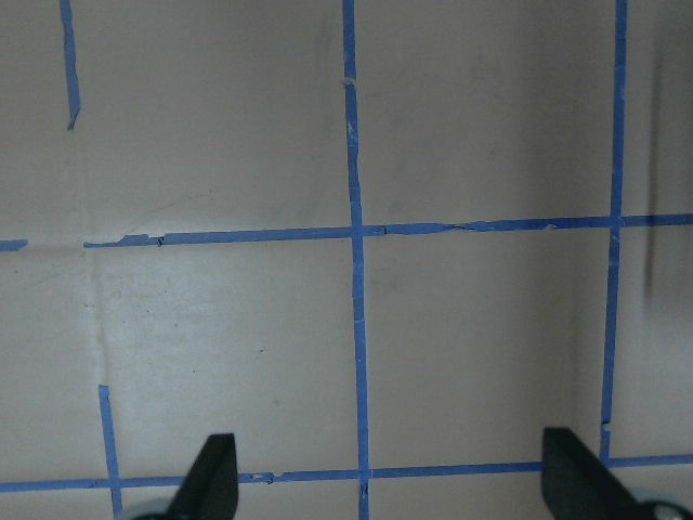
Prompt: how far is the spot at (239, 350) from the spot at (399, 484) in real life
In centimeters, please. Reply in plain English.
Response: In the real scene, the spot at (399, 484) and the spot at (239, 350) are separated by 20.5 centimeters, point to point.

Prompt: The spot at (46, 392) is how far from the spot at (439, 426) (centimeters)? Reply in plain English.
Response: The direct distance between the spot at (439, 426) and the spot at (46, 392) works out to 37.7 centimeters.

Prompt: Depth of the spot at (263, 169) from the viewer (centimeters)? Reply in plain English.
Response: Relative to the camera, the spot at (263, 169) sits at a depth of 44.6 centimeters.

